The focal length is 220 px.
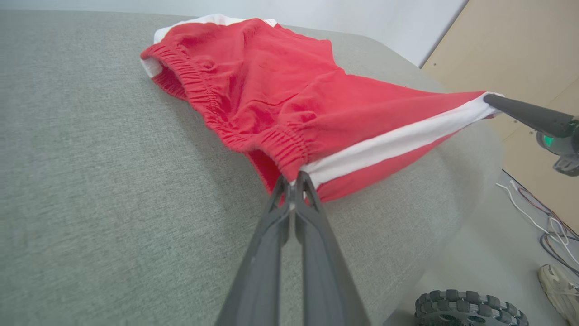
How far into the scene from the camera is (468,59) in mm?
1052

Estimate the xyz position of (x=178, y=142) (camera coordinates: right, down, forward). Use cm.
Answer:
(-8.6, -2.3, 16.6)

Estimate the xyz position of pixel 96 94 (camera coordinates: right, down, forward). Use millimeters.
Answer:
(-154, -62, 166)

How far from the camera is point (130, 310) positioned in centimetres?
10.5

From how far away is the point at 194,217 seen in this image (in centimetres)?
14.0

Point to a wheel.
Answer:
(470, 310)

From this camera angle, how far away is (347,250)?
0.169 metres

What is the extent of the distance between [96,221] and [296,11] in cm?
69.5

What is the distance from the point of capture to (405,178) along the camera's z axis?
0.249m

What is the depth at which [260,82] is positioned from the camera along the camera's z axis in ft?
0.733

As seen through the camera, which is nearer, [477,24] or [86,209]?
[86,209]

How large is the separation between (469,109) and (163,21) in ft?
1.306

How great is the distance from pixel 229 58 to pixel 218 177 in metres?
0.140

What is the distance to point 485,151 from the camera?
39.3 centimetres

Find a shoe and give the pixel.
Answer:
(558,288)

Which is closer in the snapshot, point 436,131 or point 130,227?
point 130,227

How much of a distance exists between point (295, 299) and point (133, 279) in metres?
0.093

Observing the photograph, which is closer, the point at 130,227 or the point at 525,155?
the point at 130,227

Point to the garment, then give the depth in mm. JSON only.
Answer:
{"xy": [271, 99], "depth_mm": 213}

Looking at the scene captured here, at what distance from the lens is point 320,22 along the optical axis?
26.40 inches
